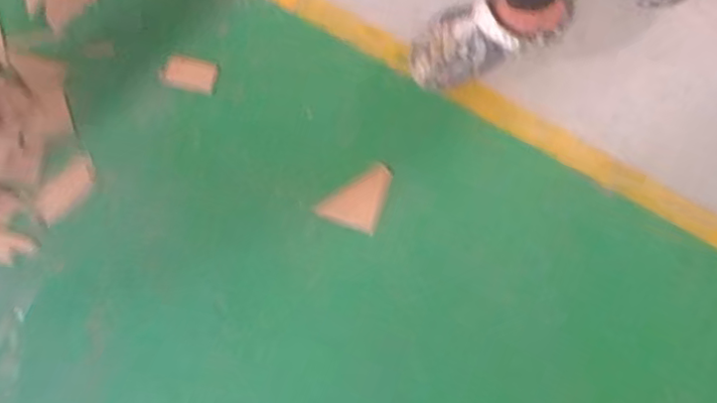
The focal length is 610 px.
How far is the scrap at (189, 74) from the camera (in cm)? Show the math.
Endpoints: (163, 67), (216, 80)
Real size ≈ 8.8 cm
Size in the image = √((216 − 163)² + (80 − 67)²) = 55 px
Depth = focal length × real size / size in the image = 610 × 8.8 / 55 = 97.6 cm
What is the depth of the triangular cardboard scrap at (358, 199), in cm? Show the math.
Endpoints: (380, 162), (355, 229)
Real size ≈ 11.0 cm
Size in the image = √((380 − 355)² + (229 − 162)²) = 72 px
Depth = focal length × real size / size in the image = 610 × 11.0 / 72 = 93.2 cm
